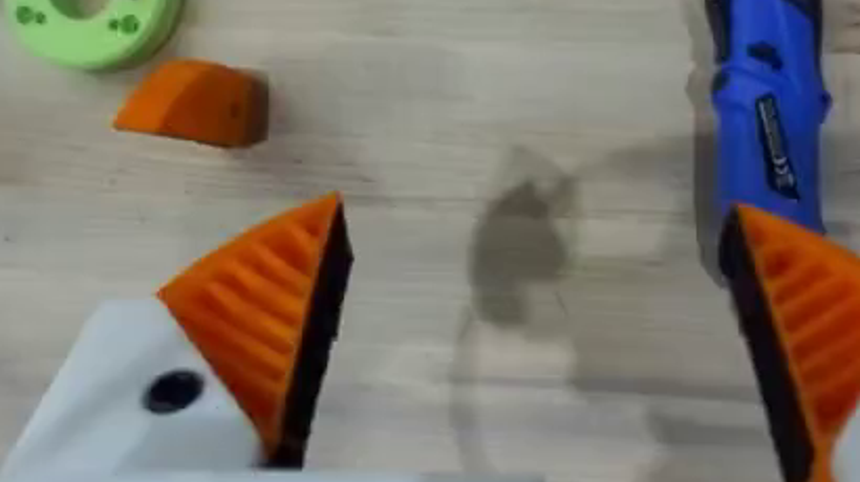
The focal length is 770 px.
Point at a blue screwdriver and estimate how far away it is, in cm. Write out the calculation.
Pixel: (770, 74)
Opposite edges: (717, 69), (821, 71)
Size in the image = sqrt((821 - 717)**2 + (71 - 69)**2) = 104 px
Real size ~ 4.8 cm
Distance = focal length * real size / size in the image = 770 * 4.8 / 104 = 35.5 cm
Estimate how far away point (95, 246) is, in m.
0.414
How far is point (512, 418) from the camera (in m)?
0.397
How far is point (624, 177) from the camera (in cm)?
39.6
